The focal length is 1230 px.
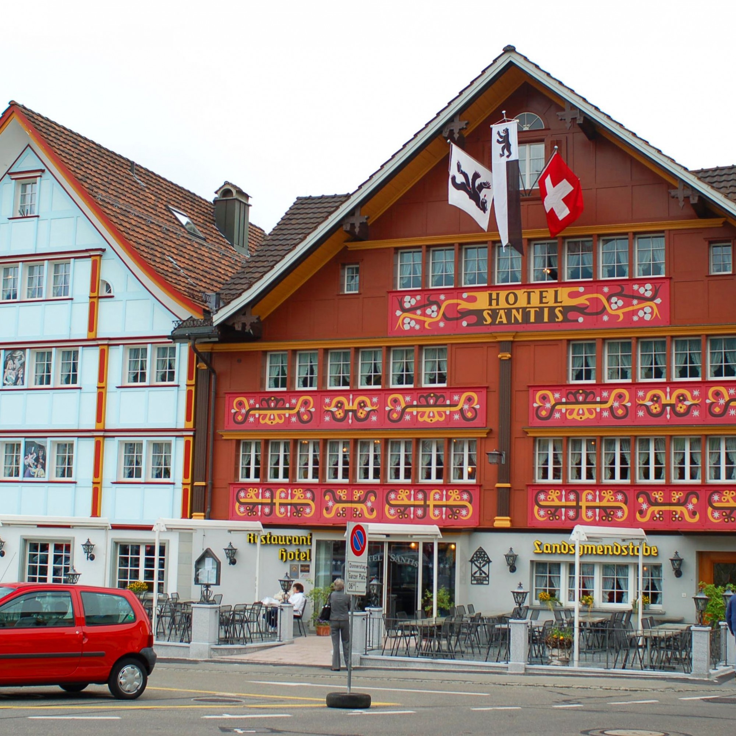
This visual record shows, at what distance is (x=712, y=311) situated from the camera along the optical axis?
27.1 m

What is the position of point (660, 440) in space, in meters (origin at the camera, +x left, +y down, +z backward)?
(-6.44, 1.60, -27.20)

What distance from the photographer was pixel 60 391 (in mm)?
32594

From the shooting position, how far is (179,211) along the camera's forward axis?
123 feet

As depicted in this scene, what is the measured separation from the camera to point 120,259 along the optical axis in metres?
32.2

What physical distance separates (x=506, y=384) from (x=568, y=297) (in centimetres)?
245

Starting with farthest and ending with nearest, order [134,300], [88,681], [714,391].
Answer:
[134,300] → [714,391] → [88,681]

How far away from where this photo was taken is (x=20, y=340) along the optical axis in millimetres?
33031

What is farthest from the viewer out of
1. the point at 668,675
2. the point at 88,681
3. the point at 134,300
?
the point at 134,300

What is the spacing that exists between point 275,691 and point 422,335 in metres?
13.0

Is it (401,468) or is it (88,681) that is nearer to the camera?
(88,681)

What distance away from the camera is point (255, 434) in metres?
30.7

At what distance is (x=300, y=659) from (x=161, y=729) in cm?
1161

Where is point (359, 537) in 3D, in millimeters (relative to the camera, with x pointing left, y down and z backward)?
(119, 2335, -16984)

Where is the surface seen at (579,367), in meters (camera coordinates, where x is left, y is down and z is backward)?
(-4.85, 0.00, -28.27)

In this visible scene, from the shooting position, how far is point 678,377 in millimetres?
27312

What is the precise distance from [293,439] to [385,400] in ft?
8.70

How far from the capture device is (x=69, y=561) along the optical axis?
32.1m

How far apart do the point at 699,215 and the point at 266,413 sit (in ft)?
37.3

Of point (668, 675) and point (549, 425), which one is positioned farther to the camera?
point (549, 425)

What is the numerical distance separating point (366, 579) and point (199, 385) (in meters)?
15.3

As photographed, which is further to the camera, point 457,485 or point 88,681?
point 457,485

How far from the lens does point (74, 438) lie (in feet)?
106
